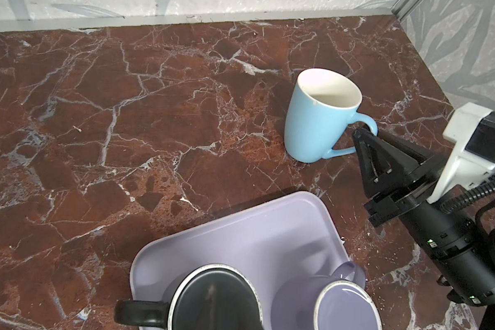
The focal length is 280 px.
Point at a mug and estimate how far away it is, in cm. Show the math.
Location: (318, 117)
Edge pixels: (285, 121), (360, 103)
Size in pixels = √((360 - 285)² + (121 - 103)²) = 77 px
Actual size ≈ 9.4 cm
Distance from the camera = focal length · actual size / size in pixels = 280 · 9.4 / 77 = 34.2 cm
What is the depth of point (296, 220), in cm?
38.6
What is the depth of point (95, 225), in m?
0.320
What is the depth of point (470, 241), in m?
0.278
